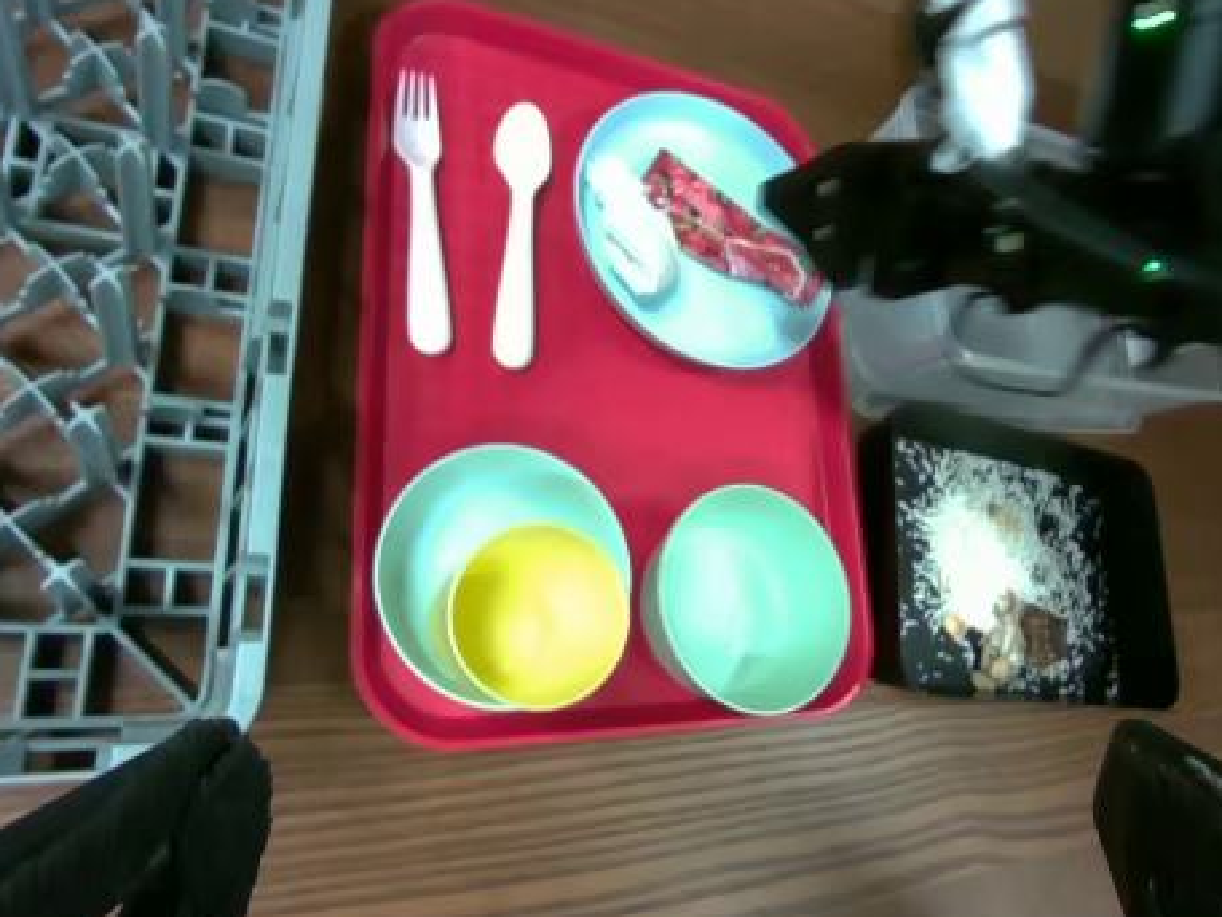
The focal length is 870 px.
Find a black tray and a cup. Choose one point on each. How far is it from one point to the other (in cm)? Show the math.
Black tray: at (1019, 561), depth ≈ 61.4 cm
Cup: at (537, 615), depth ≈ 35.6 cm
Difference in the image plane ≈ 29.8 cm
Depth difference = 61.4 − 35.6 = 25.8 cm
Straight-line distance = √(difference in the image plane² + depth difference²) = √(29.8² + 25.8²) = 39.4 cm
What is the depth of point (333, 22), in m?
0.467
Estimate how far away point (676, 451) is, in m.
0.504
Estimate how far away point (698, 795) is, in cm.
45.7
